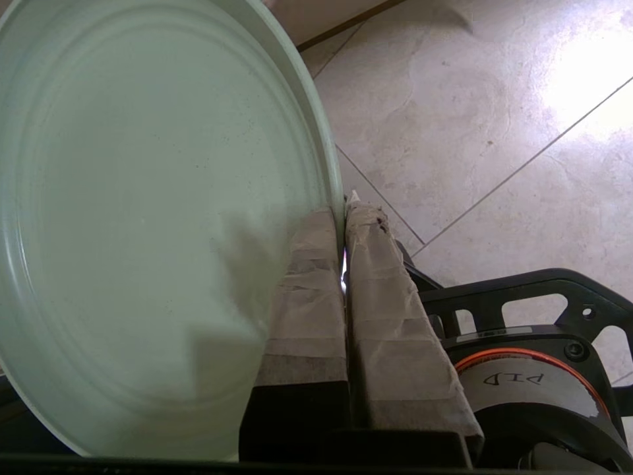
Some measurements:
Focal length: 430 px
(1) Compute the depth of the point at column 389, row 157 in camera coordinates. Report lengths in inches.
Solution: 27.1 inches
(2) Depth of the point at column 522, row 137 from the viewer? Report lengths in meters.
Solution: 0.626 meters
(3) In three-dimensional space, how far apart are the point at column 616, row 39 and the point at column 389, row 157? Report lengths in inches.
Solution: 13.2 inches
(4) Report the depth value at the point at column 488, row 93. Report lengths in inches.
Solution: 24.8 inches
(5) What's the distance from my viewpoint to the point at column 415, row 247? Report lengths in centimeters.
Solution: 69.6 centimeters
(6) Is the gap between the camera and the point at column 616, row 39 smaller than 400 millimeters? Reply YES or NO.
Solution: NO
